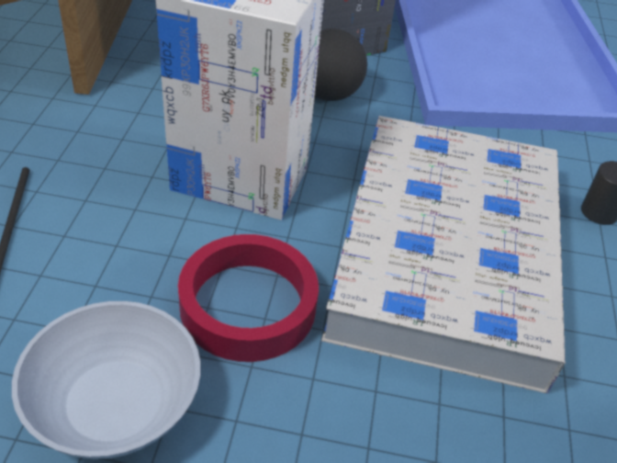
Prompt: What's the z-distance of the bowl seen at (106, 379) from the camera? I need it in inches. A rough figure will do. Format: JSON
Response: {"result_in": 18}

Prompt: What distance is the ball seen at (339, 65) from the camera at? I need it in inches. A rough figure will do. Format: JSON
Response: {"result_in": 26}

Prompt: the depth at the cylinder seen at (609, 192)? I need it in inches. A rough figure will do. Format: JSON
Response: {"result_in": 23}

Prompt: How far away from the viewer does the spot at pixel (84, 411) sit? I need it in inches. A rough figure will do. Format: JSON
Response: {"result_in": 17}

